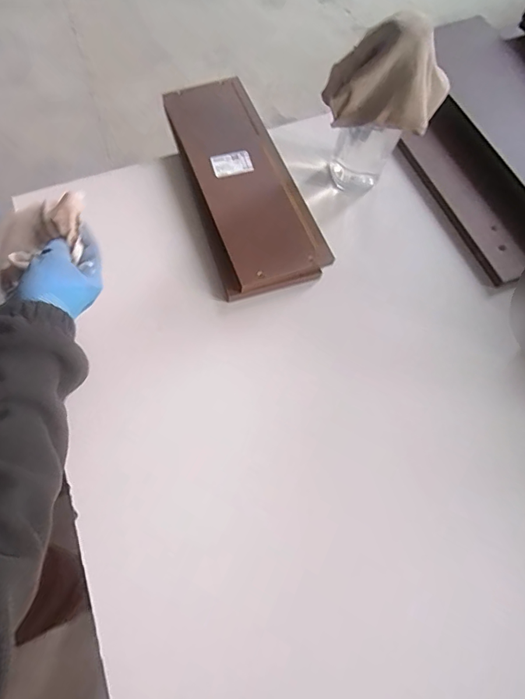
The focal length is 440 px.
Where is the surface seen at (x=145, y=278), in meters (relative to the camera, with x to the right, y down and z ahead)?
(-0.185, -0.112, 0.660)

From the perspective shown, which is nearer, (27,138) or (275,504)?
(275,504)

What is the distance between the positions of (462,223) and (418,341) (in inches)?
8.29

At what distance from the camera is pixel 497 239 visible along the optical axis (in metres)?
0.674

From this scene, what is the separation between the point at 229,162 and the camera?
654 mm

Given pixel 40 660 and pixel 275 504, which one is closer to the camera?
pixel 275 504

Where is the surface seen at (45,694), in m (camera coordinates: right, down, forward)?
(-0.480, 0.751, 0.988)

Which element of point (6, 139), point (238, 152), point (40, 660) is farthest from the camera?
point (6, 139)

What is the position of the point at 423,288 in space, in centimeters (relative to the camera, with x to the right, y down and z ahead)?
(23.3, -9.2, 66.2)

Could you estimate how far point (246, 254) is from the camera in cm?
60.6

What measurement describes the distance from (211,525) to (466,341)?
0.454m

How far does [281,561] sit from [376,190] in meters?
0.593

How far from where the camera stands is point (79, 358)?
38.2 cm

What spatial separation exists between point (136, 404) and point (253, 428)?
0.191 metres

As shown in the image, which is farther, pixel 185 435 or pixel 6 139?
pixel 6 139

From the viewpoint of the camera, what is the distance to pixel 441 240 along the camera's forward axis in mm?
699

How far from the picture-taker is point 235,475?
0.704 metres

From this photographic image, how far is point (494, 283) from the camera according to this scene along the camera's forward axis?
666mm

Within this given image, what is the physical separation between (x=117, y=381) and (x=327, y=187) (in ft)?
1.522

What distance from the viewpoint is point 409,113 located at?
0.538m

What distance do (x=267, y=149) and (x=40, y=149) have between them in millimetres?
1717

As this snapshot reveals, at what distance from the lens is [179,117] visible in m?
0.685

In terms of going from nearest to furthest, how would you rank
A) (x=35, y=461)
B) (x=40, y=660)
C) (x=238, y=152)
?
(x=35, y=461)
(x=238, y=152)
(x=40, y=660)
